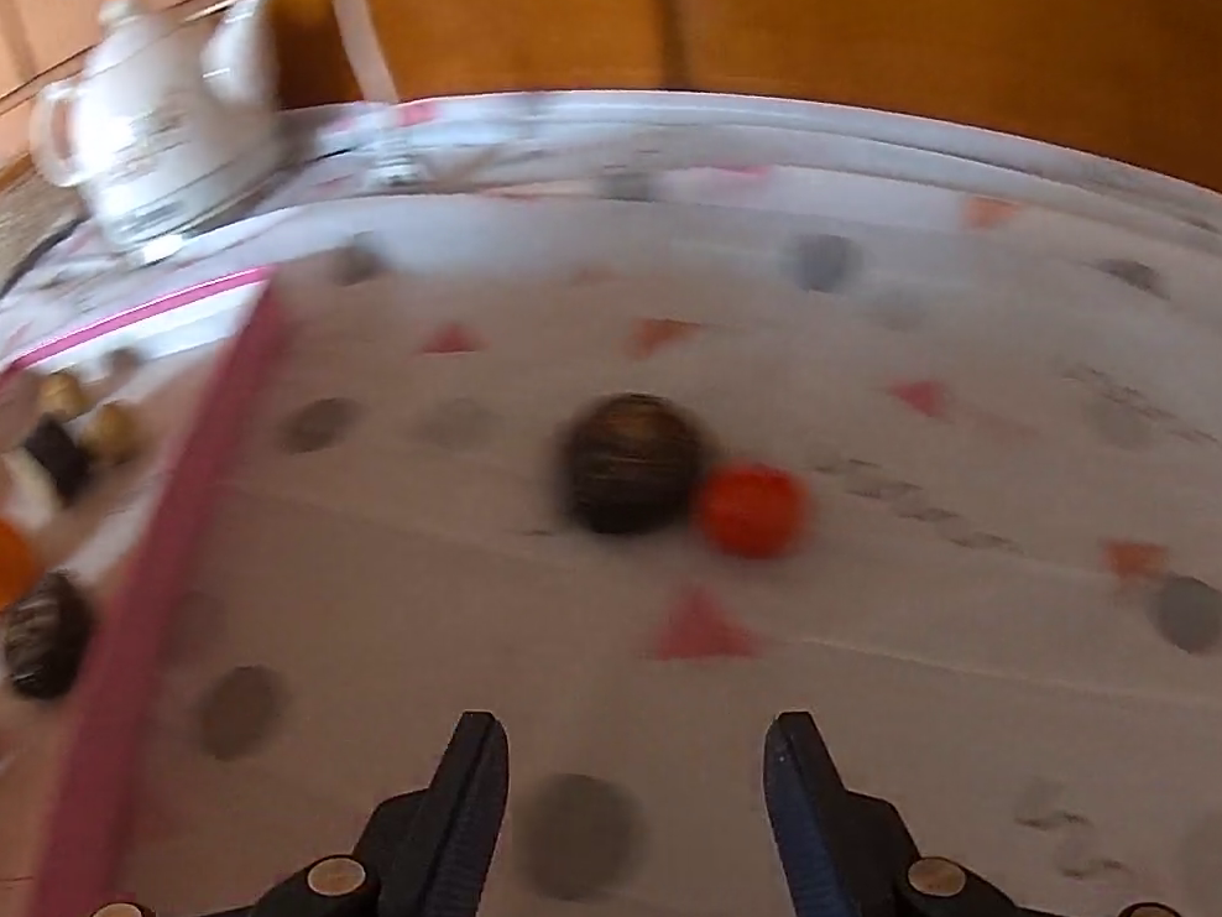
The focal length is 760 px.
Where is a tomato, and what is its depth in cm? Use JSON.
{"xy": [750, 510], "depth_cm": 20.5}
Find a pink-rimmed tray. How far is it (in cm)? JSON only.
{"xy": [63, 823], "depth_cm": 14.0}
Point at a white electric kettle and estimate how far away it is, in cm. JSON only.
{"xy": [166, 136], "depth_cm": 38.0}
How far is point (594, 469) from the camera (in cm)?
21.7
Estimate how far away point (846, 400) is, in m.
0.257
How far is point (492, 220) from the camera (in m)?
0.331
